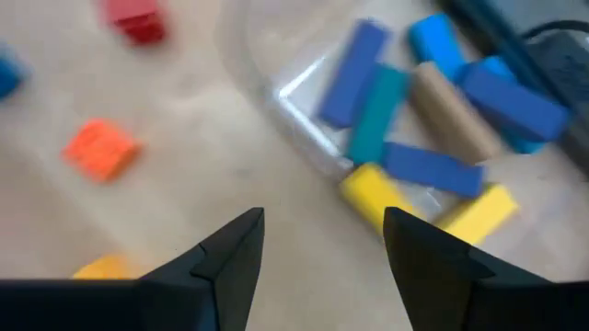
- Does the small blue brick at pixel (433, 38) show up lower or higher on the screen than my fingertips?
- higher
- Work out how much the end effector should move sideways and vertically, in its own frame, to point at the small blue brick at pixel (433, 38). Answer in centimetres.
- right by 8.7 cm, up by 6.8 cm
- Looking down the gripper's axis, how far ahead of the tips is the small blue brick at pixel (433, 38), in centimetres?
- about 13.5 cm
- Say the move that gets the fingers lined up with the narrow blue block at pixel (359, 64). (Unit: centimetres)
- right by 3.3 cm, up by 4.9 cm
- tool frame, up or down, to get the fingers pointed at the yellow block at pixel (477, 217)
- down
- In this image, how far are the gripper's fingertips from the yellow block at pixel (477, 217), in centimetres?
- about 16.1 cm
